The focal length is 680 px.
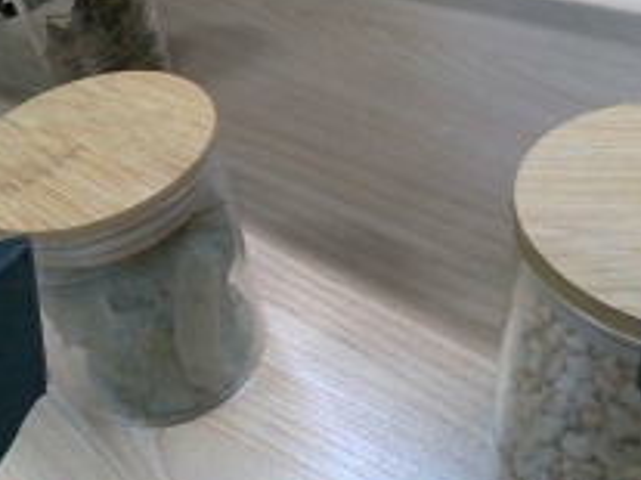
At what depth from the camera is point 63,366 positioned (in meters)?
0.223

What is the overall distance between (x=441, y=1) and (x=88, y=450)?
11.84 inches

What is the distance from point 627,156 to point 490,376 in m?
0.085

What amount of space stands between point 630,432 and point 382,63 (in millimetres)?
240

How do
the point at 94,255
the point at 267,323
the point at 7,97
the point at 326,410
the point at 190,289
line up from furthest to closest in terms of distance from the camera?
the point at 7,97 → the point at 267,323 → the point at 326,410 → the point at 190,289 → the point at 94,255

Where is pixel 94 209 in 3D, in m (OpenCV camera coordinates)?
(-0.050, -0.007, 0.147)

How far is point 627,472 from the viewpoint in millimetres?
145

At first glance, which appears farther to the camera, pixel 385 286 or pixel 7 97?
pixel 7 97

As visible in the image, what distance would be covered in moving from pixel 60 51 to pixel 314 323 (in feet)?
0.622

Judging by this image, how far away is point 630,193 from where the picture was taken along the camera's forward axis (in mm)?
135

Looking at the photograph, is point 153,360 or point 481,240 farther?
point 481,240

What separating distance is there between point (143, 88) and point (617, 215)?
12.2 centimetres

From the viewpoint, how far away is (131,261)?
0.158 meters

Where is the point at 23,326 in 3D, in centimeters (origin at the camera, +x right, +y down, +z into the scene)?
(-3.9, 1.1, 8.6)

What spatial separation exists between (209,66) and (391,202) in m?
0.153

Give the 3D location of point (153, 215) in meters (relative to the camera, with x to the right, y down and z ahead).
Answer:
(-0.038, -0.006, 0.151)

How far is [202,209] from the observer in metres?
0.166

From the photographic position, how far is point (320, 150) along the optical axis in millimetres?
294

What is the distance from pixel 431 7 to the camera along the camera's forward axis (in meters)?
0.376

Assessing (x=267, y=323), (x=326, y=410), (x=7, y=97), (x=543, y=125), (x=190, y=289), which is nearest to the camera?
(x=190, y=289)

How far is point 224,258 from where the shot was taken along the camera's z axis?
0.601 ft

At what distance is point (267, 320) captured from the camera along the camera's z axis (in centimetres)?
22.9

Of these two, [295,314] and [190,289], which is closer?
[190,289]
